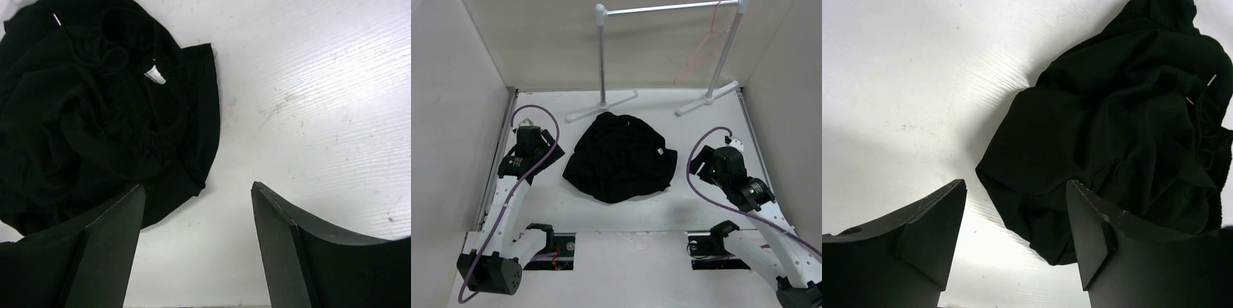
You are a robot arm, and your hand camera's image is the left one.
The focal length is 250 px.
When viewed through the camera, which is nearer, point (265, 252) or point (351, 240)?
point (351, 240)

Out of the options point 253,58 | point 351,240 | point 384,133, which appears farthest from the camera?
point 253,58

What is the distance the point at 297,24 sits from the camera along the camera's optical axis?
0.280 meters

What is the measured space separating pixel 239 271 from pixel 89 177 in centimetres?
24.3

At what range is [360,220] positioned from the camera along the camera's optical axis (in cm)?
26.6

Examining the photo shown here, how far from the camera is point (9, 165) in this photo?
39.6cm

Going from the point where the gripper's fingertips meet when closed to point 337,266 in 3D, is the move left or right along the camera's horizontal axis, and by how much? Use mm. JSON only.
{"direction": "right", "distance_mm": 32}

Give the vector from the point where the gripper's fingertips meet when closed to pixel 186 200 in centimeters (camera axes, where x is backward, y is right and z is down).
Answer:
(-16.9, -2.1, 3.7)

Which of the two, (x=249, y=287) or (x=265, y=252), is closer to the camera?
(x=265, y=252)

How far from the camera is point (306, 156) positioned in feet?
0.932

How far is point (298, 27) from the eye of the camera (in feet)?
0.917

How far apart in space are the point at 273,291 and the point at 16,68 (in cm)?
46.6

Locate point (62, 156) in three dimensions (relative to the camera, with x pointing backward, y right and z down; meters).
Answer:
(-0.359, -0.205, 0.001)

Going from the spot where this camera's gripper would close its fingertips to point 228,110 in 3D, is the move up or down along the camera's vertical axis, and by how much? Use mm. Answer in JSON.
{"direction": "up", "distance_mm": 76}

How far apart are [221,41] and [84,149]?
219 mm

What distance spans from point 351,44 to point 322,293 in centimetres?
27.5

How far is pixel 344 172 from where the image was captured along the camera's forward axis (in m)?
0.269

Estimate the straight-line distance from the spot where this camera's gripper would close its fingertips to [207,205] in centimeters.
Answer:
19.3

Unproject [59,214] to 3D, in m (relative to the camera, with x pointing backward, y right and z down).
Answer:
(-0.386, -0.225, 0.090)

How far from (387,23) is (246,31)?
143 mm

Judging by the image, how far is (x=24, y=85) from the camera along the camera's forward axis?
0.362 meters

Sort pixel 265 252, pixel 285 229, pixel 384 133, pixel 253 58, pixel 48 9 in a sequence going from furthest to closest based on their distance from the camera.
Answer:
pixel 48 9 > pixel 253 58 > pixel 384 133 > pixel 265 252 > pixel 285 229

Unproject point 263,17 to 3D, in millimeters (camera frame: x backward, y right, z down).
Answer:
(-294, 66, -161)

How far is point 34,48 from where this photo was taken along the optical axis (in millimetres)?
379

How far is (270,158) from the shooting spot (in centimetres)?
30.0

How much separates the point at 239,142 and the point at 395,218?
7.15 inches

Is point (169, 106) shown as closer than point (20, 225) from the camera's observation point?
Yes
